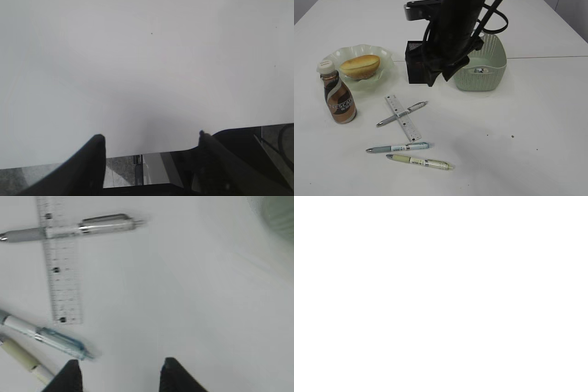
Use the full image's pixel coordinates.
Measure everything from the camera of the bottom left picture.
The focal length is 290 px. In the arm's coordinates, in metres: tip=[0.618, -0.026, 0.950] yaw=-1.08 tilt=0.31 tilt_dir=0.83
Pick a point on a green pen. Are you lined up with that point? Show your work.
Green pen: pixel (42, 374)
Going straight down, the gripper lands at: (132, 310)
Error right in the image: about -0.088 m
Error up in the image: about -0.062 m
Image right, in the arm's axes = (cos(yaw), sin(yaw)) = (cos(-1.08), sin(-1.08)) = (0.471, -0.882)
Image up, in the arm's axes = (-sin(yaw), cos(yaw)) = (0.882, 0.471)
Move = error right * image right + error up * image up = -0.088 * (0.471, -0.882) + (-0.062) * (0.882, 0.471) = (-0.096, 0.048) m
Target = tip + move = (0.618, -0.026) + (-0.096, 0.048) = (0.522, 0.022) m
Length of the move = sqrt((-0.096)^2 + 0.048^2) = 0.107 m
Lined up (within 0.02 m)? 0.107 >= 0.02, so no
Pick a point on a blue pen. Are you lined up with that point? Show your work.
Blue pen: pixel (22, 327)
Going straight down, the gripper lands at: (132, 310)
Error right in the image: about -0.107 m
Error up in the image: about -0.016 m
Image right, in the arm's axes = (cos(yaw), sin(yaw)) = (cos(-1.08), sin(-1.08)) = (0.471, -0.882)
Image up, in the arm's axes = (-sin(yaw), cos(yaw)) = (0.882, 0.471)
Move = error right * image right + error up * image up = -0.107 * (0.471, -0.882) + (-0.016) * (0.882, 0.471) = (-0.065, 0.087) m
Target = tip + move = (0.618, -0.026) + (-0.065, 0.087) = (0.553, 0.061) m
Length of the move = sqrt((-0.065)^2 + 0.087^2) = 0.109 m
Lined up (within 0.02 m)? 0.109 >= 0.02, so no
